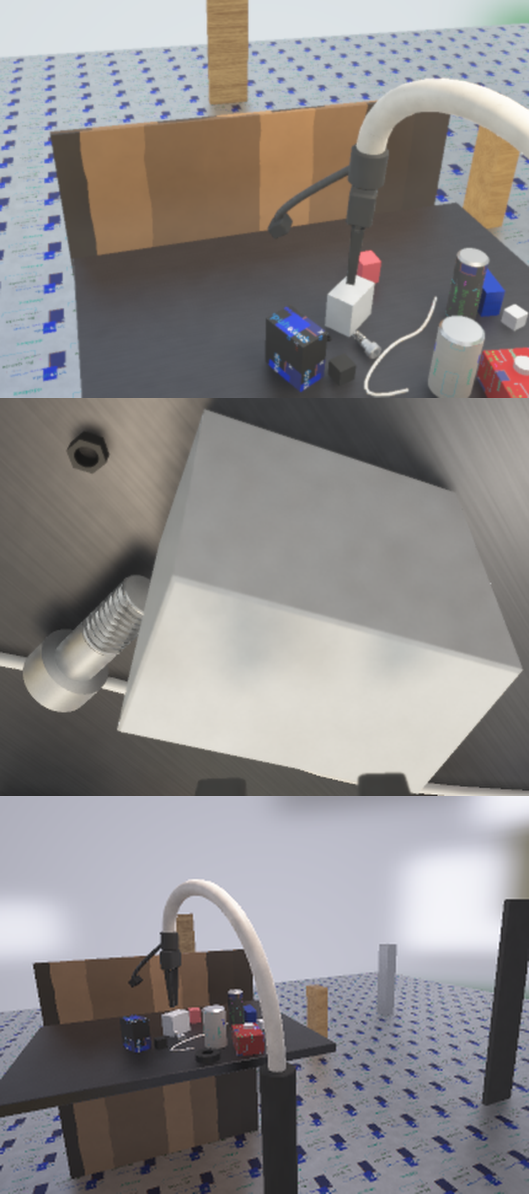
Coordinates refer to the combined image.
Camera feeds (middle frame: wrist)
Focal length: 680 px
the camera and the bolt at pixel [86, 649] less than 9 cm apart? no
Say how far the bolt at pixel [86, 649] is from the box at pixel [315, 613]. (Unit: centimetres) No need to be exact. Approximately 11 cm.
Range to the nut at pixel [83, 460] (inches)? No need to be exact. Around 8 in.
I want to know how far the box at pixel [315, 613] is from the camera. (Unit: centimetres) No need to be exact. 14 cm from the camera.
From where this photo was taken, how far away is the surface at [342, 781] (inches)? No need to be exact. It's 12 in away.
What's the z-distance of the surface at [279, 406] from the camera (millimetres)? I'd estimate 182 mm.
